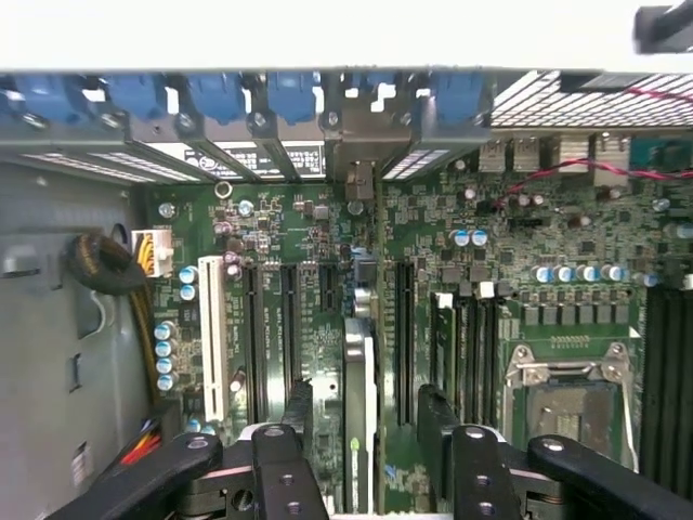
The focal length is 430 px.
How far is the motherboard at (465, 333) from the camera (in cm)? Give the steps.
True span ≈ 27.1 cm
Opposite edges: (157, 353), (644, 322)
Span in pixels = √((644 − 157)² + (353 − 322)²) = 488 px
Distance from the camera = focal length × true span ÷ span in pixels = 430 × 27.1 ÷ 488 = 23.9 cm
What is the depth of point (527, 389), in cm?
24.0
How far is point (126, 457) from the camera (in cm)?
19.0
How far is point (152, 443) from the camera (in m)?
0.207
